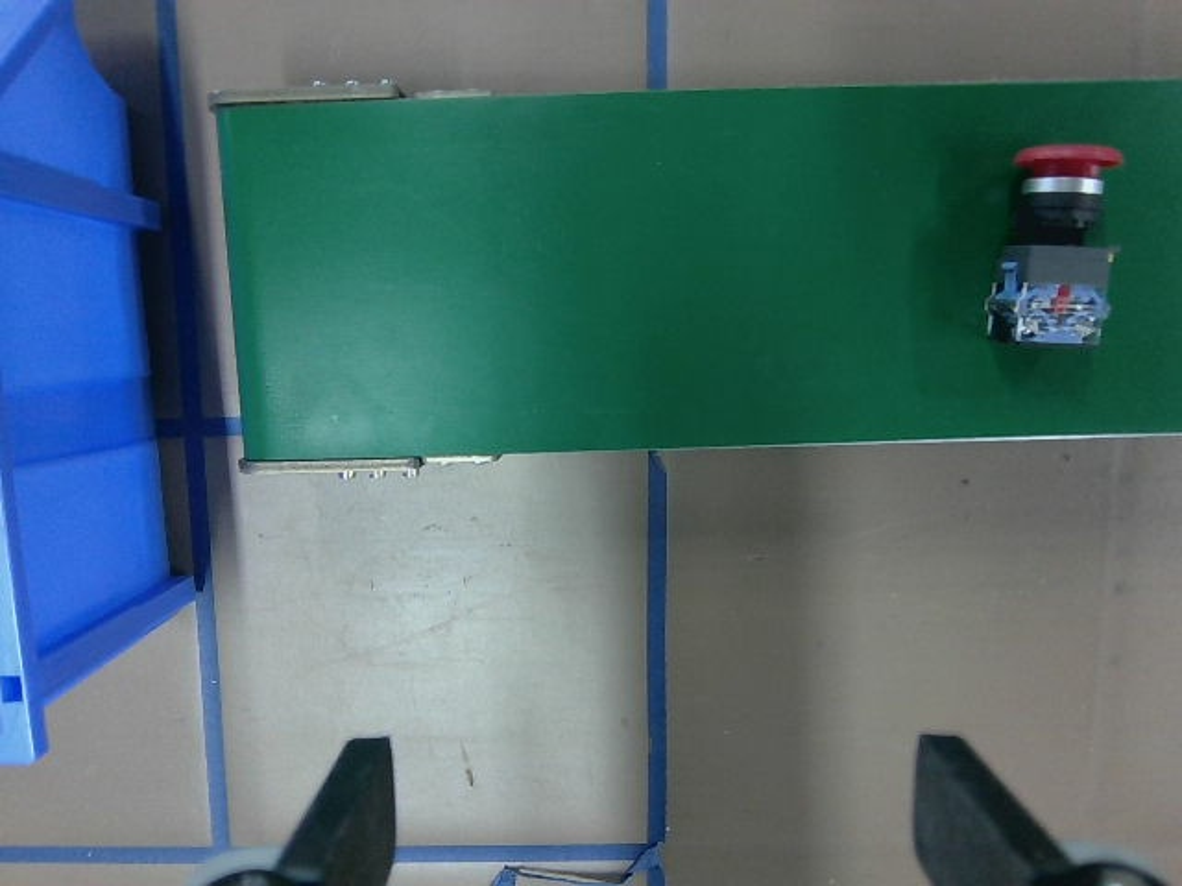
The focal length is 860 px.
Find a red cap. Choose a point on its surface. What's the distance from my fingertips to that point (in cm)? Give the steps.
Where the fingertips would meet: at (662, 753), depth ≈ 16.0 cm
Red cap: at (1048, 161), depth ≈ 34.7 cm
Ahead = object depth − fingertip depth = 34.7 − 16.0 = 18.7 cm
Right of the fingertips ≈ 17.1 cm
Down from the fingertips ≈ -17.3 cm
Straight-line distance = √(ahead² + right² + down²) = √(18.7² + 17.1² + (-17.3)²) = 30.7 cm
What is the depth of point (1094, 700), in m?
0.461
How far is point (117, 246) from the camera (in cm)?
40.4
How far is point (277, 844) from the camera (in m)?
0.472
